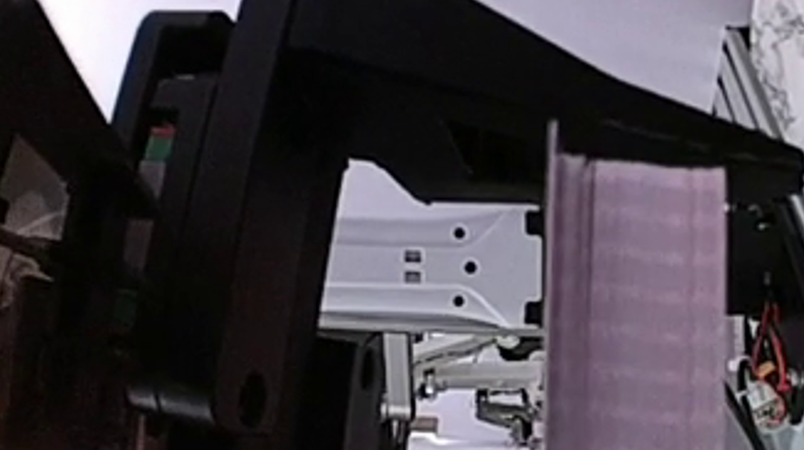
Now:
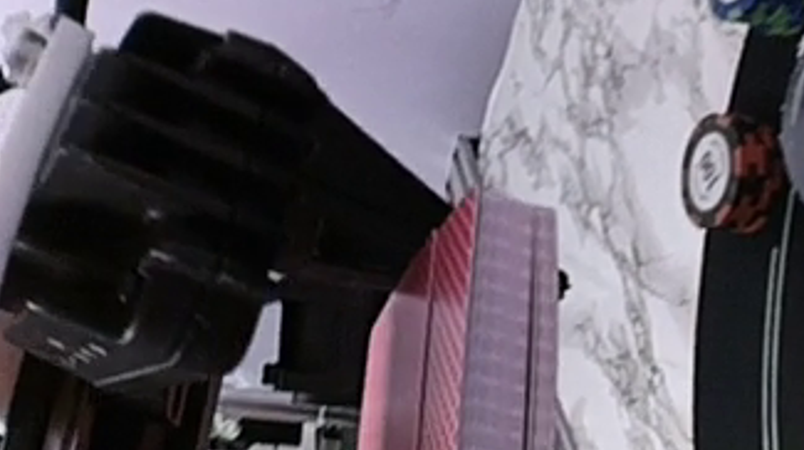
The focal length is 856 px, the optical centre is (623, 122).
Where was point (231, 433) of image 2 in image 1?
[511, 341]
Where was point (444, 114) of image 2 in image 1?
[708, 4]
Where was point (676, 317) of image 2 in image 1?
out of view
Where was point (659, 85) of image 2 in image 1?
out of view
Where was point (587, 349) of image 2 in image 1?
out of view
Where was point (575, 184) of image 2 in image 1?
out of view
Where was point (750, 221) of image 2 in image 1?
out of view
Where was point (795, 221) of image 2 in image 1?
out of view
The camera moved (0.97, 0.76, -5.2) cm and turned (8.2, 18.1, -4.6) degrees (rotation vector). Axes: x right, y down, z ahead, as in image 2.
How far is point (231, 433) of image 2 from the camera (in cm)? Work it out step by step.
In image 1: (511, 341)
Lens distortion: too large to triangulate
Depth by eye ≈ 127.6 cm
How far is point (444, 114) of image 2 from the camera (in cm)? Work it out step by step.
In image 1: (708, 4)
Lens distortion: small
Corrected for the turn = (708, 4) rotated by (-8.2, -18.1, 4.6) degrees = (439, 123)
Parallax in y = 123 - 114 = 9 px, too small to triangulate
Depth by eye ≈ 70.1 cm
